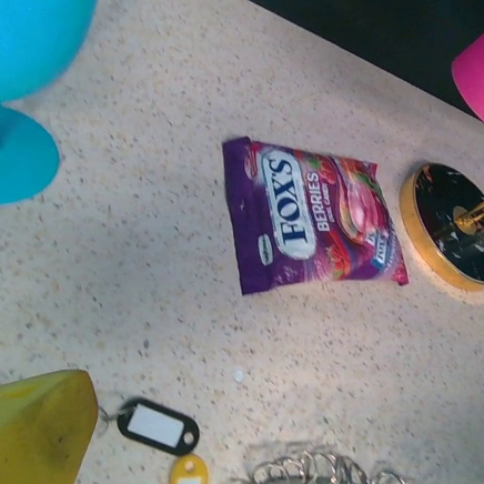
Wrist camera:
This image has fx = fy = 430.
Moving the black tag near (158, 425) which way, left or right, would make it less off-centre in the picture?
right

If I push the black tag near (158, 425) from its left side, will it move toward the centre or away from the centre of the photo?
toward the centre

